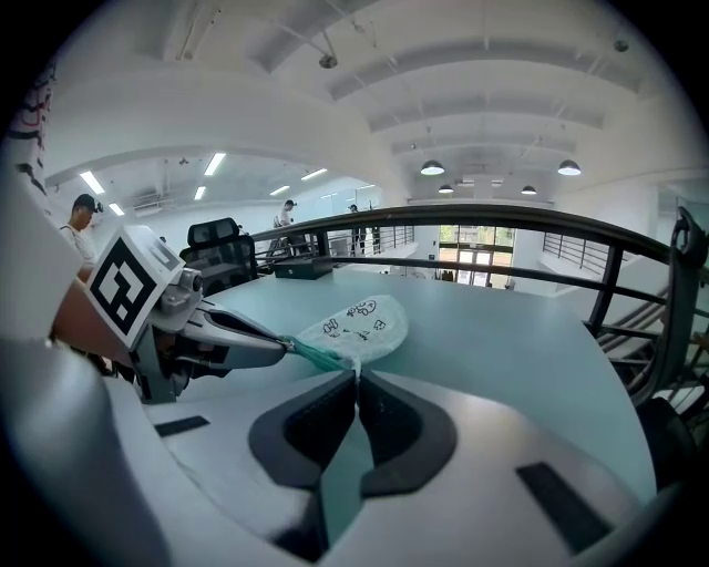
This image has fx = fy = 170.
The spot at pixel (420, 210) has a depth from the camera of 59.0 centimetres.
The spot at pixel (356, 140) lies at roughly 337.5 centimetres from the camera.
The spot at pixel (302, 327) appears at a camera distance of 36.5 centimetres.
Between the spot at pixel (411, 358) and the spot at pixel (257, 210), the object deeper in the scene is the spot at pixel (257, 210).
The 3D distance between the spot at pixel (420, 210) and the spot at pixel (257, 210) comes to 614.2 centimetres.
Measured from the camera, the spot at pixel (504, 209) is 42.9 centimetres away.
The depth of the spot at pixel (226, 360) is 12.1 centimetres.
